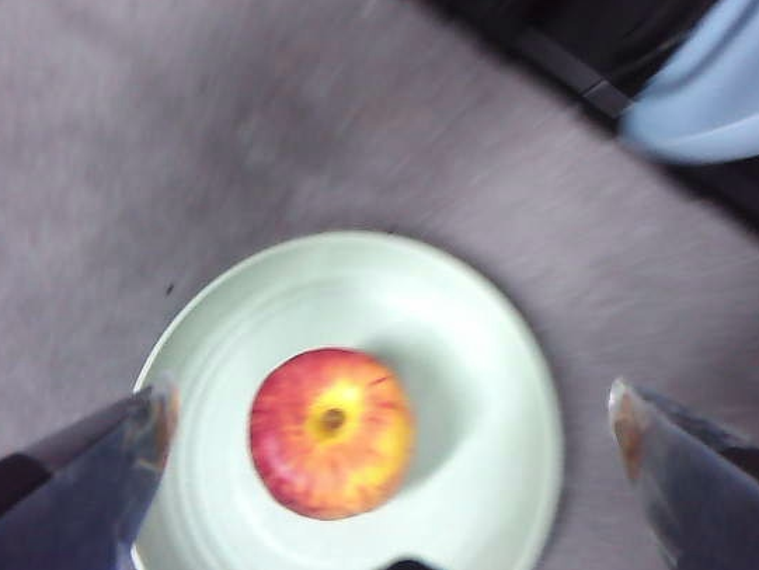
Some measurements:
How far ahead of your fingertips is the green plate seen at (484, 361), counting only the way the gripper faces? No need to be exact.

157 millimetres along the approach axis.

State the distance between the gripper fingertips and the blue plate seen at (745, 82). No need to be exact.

Estimated at 171 millimetres.

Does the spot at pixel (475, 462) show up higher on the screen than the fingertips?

No.

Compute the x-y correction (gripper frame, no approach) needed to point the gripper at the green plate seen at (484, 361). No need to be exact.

Shift 43 millimetres to the right and 79 millimetres down.

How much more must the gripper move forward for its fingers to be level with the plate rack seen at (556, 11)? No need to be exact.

264 millimetres ahead.

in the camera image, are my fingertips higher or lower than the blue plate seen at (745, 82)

In the camera image, the fingertips appear lower than the blue plate seen at (745, 82).

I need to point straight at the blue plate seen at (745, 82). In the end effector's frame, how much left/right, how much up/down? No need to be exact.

In the end effector's frame, pointing the fingers straight at the blue plate seen at (745, 82) calls for a shift of 119 millimetres to the right and 55 millimetres up.

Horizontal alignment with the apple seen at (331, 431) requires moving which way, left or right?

Left, judging by the image.

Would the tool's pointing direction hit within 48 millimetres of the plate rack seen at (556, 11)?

no

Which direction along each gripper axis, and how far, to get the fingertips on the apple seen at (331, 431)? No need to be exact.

Using the gripper's own axes, the move from the fingertips to the apple seen at (331, 431) is 25 millimetres to the left, 72 millimetres down and 90 millimetres forward.

